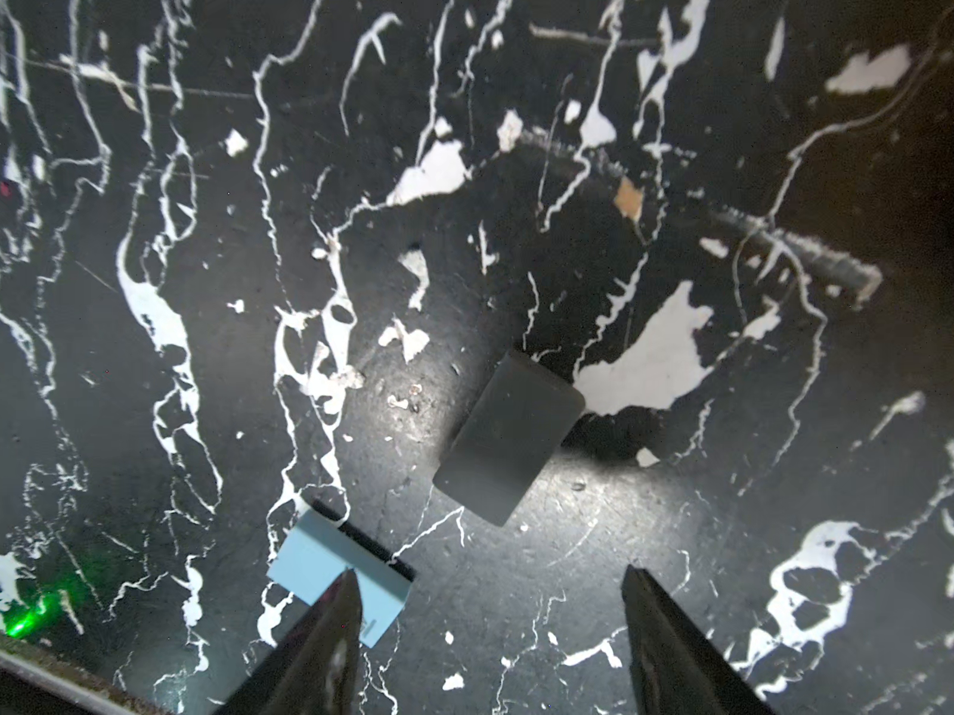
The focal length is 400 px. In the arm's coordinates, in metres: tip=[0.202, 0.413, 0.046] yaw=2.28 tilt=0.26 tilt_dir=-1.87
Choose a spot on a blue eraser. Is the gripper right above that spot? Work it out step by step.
Blue eraser: pixel (319, 552)
Going straight down, the gripper lands at: (510, 524)
Error right in the image ≈ -0.062 m
Error up in the image ≈ -0.017 m
Image right, in the arm's axes = (cos(yaw), sin(yaw)) = (cos(2.28), sin(2.28)) = (-0.651, 0.759)
Image up, in the arm's axes = (-sin(yaw), cos(yaw)) = (-0.759, -0.651)
Move = error right × image right + error up × image up = -0.062 × (-0.651, 0.759) + (-0.017) × (-0.759, -0.651) = (0.053, -0.036) m
Goal = tip + move = (0.202, 0.413) + (0.053, -0.036) = (0.255, 0.377) m
Distance to move = √(0.053² + (-0.036)²) = 0.064 m
Lined up (within 0.02 m)? 0.064 ≥ 0.02, so no
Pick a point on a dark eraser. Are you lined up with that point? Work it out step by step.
Dark eraser: pixel (526, 410)
Going straight down, the gripper lands at: (510, 524)
Error right in the image ≈ 0.004 m
Error up in the image ≈ 0.034 m
Image right, in the arm's axes = (cos(yaw), sin(yaw)) = (cos(2.28), sin(2.28)) = (-0.651, 0.759)
Image up, in the arm's axes = (-sin(yaw), cos(yaw)) = (-0.759, -0.651)
Move = error right × image right + error up × image up = 0.004 × (-0.651, 0.759) + 0.034 × (-0.759, -0.651) = (-0.028, -0.019) m
Goal = tip + move = (0.202, 0.413) + (-0.028, -0.019) = (0.174, 0.394) m
Distance to move = √((-0.028)² + (-0.019)²) = 0.034 m
Lined up (within 0.02 m)? 0.034 ≥ 0.02, so no
